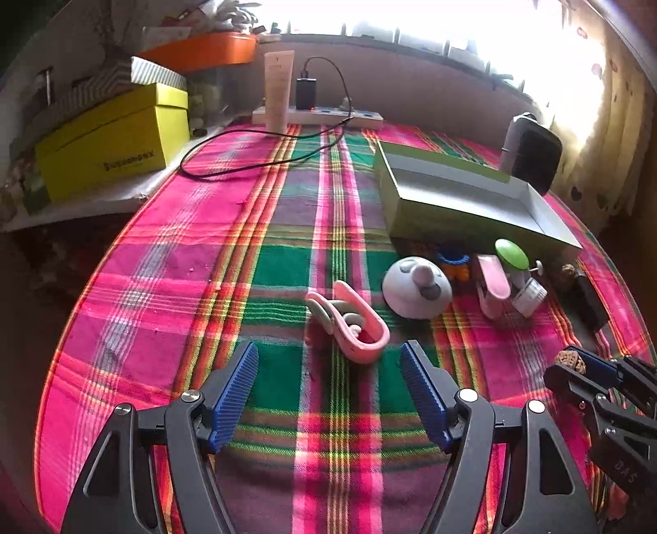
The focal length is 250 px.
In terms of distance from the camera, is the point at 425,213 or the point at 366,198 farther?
the point at 366,198

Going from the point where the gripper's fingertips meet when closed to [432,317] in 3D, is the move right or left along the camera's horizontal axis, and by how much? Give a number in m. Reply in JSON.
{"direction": "right", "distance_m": 0.065}

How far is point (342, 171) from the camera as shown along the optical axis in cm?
26.8

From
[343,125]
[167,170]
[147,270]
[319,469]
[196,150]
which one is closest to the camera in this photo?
[319,469]

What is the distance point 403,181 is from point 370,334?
20.8cm

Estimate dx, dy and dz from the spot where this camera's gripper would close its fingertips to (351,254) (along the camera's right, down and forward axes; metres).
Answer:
(0.017, -0.052, 0.049)

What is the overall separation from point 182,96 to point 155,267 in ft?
1.108

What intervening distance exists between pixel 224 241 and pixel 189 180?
13.8 cm

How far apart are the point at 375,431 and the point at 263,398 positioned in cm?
5.6

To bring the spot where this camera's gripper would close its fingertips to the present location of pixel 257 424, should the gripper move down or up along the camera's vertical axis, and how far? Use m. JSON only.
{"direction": "down", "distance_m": 0.032}

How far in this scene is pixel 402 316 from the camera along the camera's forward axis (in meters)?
0.144

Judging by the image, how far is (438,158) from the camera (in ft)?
0.887

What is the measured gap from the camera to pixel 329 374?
0.121 metres

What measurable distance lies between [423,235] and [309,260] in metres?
0.094

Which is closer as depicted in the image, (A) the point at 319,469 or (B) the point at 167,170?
(A) the point at 319,469

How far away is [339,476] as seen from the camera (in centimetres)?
8.6

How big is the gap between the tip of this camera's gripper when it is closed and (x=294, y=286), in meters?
0.045

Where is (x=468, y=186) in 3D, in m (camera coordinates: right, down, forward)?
(0.187, -0.123, 0.285)

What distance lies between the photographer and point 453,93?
48.4 centimetres

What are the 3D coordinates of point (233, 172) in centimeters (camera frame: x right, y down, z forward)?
(-10.6, -11.9, 25.0)

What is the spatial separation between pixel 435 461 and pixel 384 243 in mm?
152

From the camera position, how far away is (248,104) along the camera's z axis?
1.691 feet

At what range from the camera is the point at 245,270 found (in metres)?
0.163

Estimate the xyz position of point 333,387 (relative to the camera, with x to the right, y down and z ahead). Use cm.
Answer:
(0.2, 5.3, 11.7)

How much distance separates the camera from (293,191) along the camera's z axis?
0.764 feet

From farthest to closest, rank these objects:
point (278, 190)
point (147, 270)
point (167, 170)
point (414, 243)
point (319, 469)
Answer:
point (167, 170) → point (278, 190) → point (414, 243) → point (147, 270) → point (319, 469)

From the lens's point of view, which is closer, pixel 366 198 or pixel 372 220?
pixel 372 220
